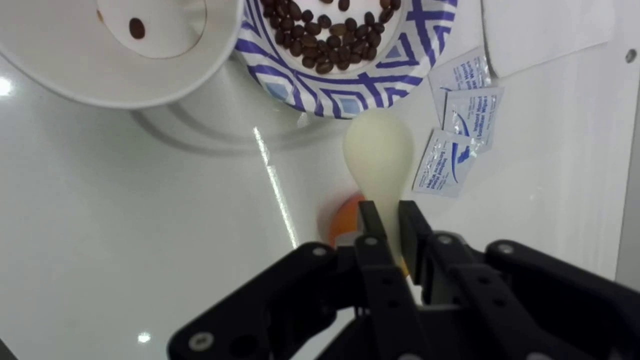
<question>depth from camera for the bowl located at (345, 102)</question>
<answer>0.246 meters.</answer>
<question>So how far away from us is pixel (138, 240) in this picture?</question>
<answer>It's roughly 0.275 meters from the lens.</answer>
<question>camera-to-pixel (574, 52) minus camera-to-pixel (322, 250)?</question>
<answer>0.202 meters farther.</answer>
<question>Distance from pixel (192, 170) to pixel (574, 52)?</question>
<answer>Roughly 0.338 meters.</answer>
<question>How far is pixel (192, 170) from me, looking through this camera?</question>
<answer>Its depth is about 0.268 meters.</answer>
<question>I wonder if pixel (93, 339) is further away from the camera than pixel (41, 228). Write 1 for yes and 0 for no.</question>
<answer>1</answer>
